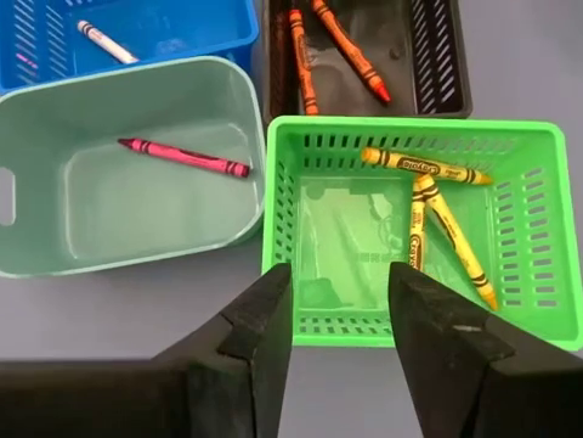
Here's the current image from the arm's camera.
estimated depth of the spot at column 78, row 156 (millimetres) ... 272
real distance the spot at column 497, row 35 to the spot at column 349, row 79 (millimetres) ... 112
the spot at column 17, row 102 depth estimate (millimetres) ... 222
